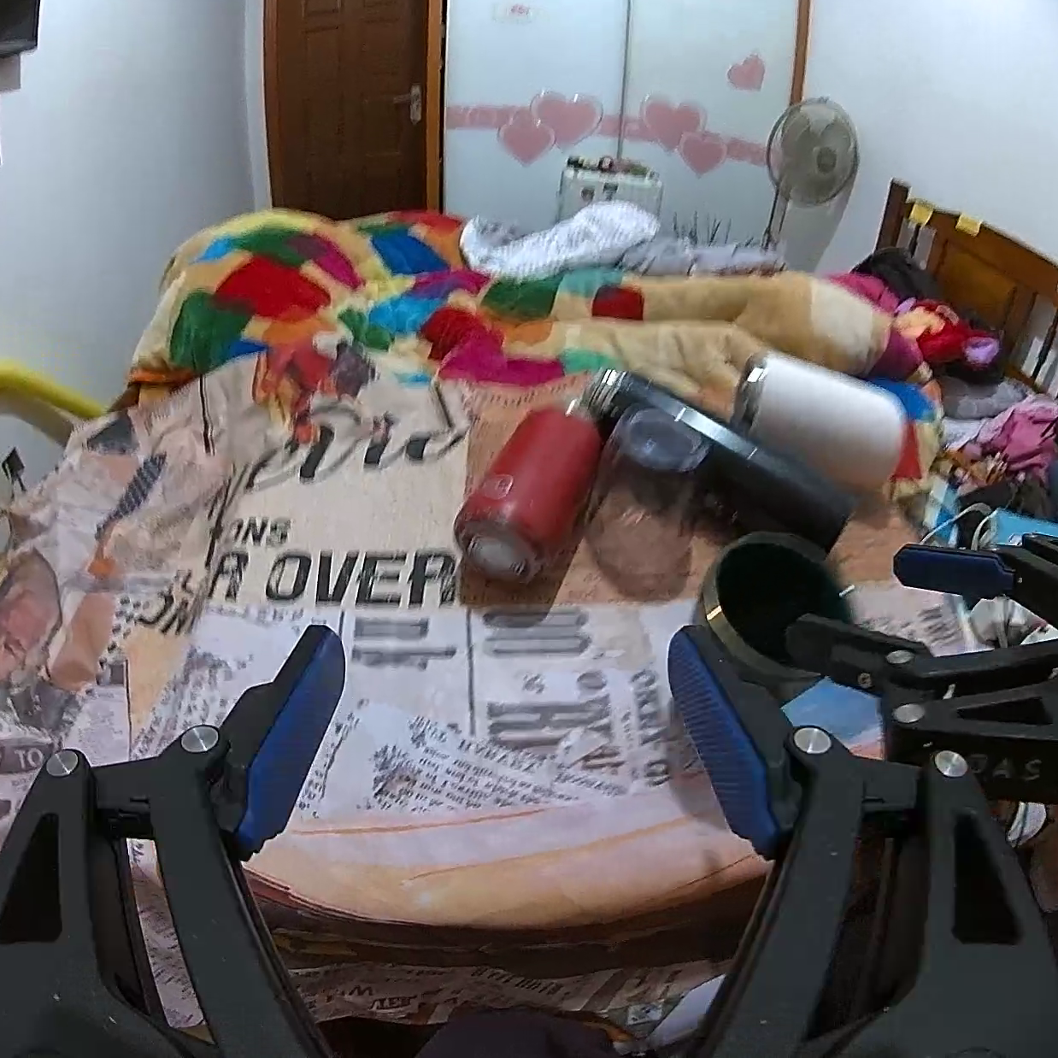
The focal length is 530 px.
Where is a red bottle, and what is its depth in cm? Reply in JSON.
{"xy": [517, 515], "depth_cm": 27.0}
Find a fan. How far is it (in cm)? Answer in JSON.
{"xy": [812, 145], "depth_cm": 126.5}
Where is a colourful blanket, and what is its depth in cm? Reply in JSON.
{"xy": [337, 303], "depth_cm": 73.4}
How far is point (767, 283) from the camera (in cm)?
68.6
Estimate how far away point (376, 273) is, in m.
0.878
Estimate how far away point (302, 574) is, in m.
0.312
